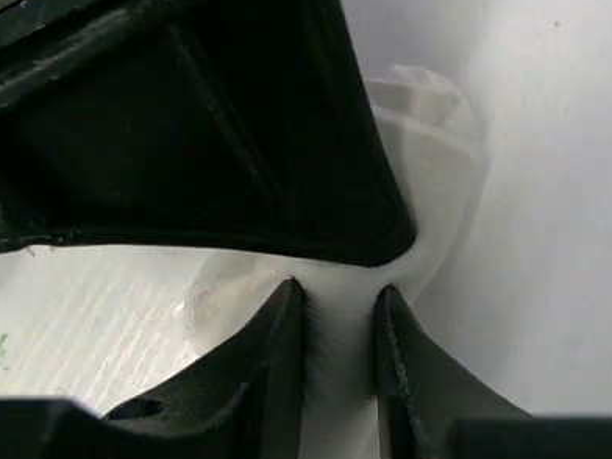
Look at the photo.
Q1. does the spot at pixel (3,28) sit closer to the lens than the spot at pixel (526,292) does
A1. yes

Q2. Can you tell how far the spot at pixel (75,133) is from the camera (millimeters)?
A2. 100 mm

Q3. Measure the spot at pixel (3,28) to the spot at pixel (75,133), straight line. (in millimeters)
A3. 18 mm

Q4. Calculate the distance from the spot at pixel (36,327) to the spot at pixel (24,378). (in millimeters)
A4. 15 mm

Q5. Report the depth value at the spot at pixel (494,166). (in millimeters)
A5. 171 mm

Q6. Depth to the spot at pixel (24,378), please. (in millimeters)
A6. 186 mm

